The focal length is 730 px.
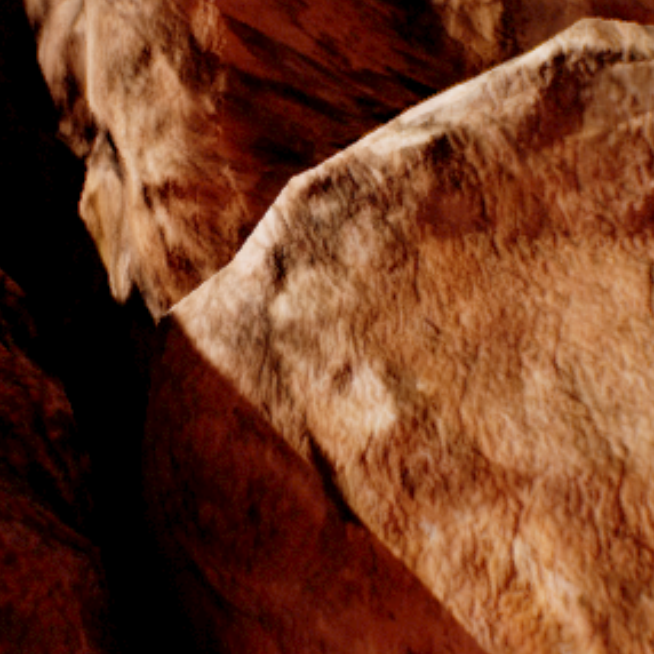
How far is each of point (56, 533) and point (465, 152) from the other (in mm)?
3487

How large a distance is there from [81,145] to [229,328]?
6826 mm

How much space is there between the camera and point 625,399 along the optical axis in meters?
4.40

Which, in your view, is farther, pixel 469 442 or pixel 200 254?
pixel 200 254

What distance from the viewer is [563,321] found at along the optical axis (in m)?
4.54

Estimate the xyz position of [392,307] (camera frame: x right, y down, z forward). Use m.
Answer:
(0.39, -0.15, 4.64)

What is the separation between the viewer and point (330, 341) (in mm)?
4668

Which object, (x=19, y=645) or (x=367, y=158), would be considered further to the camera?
(x=367, y=158)

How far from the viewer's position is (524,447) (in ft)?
14.3

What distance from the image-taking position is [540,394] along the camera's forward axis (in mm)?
4462

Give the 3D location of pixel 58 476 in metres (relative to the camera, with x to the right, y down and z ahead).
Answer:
(-2.12, 1.14, 5.76)

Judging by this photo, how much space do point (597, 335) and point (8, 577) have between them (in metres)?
3.53

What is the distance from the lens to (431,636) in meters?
4.48

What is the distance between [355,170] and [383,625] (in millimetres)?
2746

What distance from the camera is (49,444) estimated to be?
5904 mm

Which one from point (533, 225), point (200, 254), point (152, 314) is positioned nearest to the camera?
point (533, 225)

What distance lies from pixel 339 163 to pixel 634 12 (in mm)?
5412

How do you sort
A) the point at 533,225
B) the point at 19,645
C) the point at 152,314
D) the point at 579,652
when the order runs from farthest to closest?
the point at 152,314 → the point at 533,225 → the point at 579,652 → the point at 19,645

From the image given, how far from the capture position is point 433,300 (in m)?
4.64

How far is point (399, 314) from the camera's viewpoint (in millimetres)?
4622

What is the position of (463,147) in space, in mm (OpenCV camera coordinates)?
(850, -1157, 4612)

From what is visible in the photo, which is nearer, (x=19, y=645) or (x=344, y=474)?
(x=19, y=645)

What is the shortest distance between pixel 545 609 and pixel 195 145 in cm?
480
